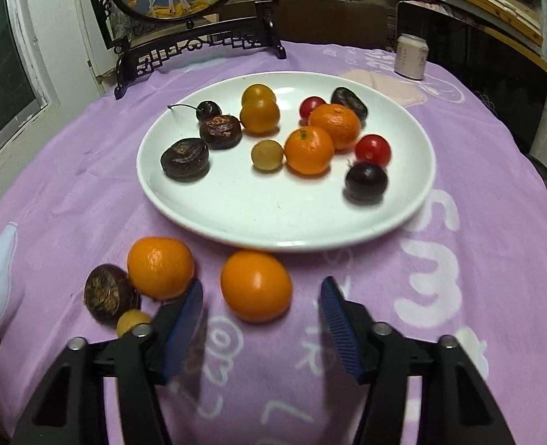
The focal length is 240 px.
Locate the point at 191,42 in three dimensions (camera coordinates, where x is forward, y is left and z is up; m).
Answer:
(0.419, 0.182, 0.411)

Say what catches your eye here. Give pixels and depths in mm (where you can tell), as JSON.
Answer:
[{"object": "purple-clothed bench", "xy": [464, 239], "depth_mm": 142}, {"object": "white oval plate", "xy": [287, 235]}, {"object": "dark brown round fruit", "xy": [111, 292], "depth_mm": 118}]

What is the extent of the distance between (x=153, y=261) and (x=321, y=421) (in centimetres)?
12.1

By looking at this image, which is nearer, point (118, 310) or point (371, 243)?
point (118, 310)

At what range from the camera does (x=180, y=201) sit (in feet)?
0.55

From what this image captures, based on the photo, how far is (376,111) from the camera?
223 mm

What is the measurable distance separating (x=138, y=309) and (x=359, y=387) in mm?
128

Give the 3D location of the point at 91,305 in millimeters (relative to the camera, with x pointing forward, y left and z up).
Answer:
(112, 111, -52)

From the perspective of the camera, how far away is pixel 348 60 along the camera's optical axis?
41.5 cm

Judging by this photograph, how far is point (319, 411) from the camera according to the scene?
3.68 inches

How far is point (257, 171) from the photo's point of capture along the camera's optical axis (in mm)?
192

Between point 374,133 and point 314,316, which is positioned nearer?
point 314,316

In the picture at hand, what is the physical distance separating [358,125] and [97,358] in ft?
0.74

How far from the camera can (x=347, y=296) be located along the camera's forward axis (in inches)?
5.23

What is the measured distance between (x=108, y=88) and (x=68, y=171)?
133.9 cm

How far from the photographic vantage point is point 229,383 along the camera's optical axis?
10.5cm

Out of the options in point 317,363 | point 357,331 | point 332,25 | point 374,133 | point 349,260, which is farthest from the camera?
point 332,25

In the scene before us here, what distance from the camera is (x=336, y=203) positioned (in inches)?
6.54
